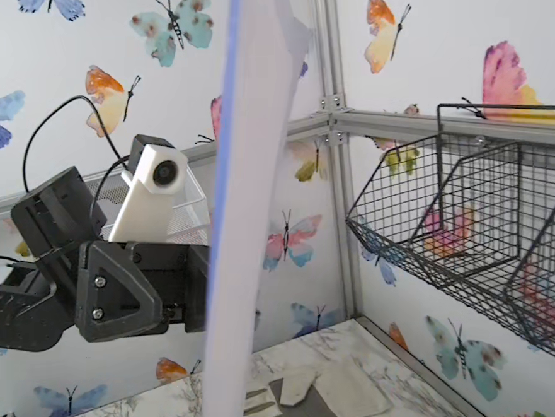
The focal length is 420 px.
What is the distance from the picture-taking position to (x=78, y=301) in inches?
11.32

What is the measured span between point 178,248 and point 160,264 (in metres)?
0.021

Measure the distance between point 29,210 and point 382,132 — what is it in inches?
21.59

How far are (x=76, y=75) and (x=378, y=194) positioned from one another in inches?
22.16

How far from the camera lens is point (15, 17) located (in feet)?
2.006

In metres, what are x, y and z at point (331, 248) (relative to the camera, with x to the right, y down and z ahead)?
(0.103, 0.080, 0.938)

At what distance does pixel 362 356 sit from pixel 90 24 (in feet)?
2.386

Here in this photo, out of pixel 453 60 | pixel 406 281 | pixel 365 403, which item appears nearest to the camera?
pixel 453 60

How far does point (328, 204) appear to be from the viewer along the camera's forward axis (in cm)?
91.1

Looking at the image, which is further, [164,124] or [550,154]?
[164,124]

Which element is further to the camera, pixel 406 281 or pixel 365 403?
pixel 406 281

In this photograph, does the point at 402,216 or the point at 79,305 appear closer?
the point at 79,305

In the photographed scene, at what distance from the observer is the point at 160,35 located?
713 millimetres

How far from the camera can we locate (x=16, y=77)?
0.628 metres

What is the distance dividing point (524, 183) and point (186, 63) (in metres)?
0.523

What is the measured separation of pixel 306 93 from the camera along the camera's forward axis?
0.829 m

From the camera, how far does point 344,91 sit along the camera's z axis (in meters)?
0.826

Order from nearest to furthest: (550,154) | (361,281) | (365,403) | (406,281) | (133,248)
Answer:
(133,248) → (550,154) → (365,403) → (406,281) → (361,281)

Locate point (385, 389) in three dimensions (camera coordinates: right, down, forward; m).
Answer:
(0.167, 0.275, 0.740)

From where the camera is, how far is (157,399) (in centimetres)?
74.4

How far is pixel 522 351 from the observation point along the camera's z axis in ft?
2.054

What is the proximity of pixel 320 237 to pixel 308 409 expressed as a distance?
1.083ft

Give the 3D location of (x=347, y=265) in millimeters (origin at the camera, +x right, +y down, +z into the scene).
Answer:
(136, 112, 940)
